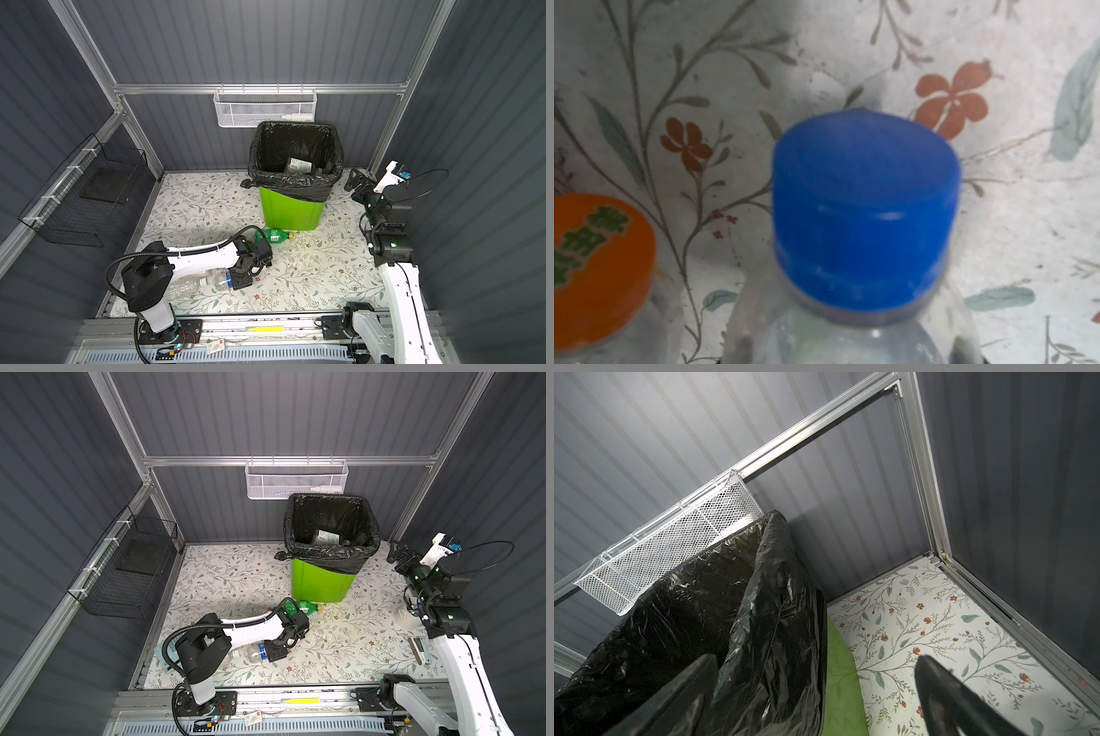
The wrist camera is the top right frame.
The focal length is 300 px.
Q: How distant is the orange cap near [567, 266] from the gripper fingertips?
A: I'd put it at 7.4 cm.
